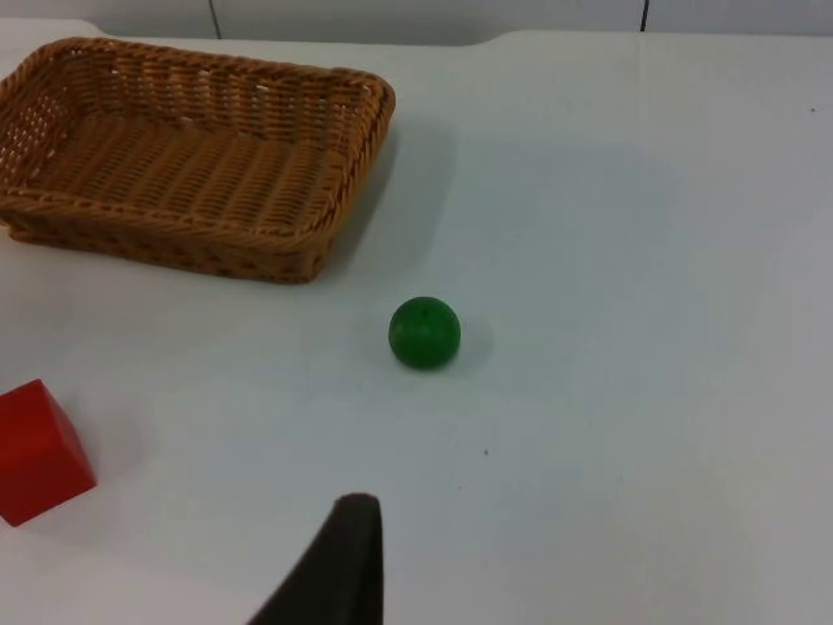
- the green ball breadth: 4 cm
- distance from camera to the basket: 61 cm
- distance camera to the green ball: 46 cm
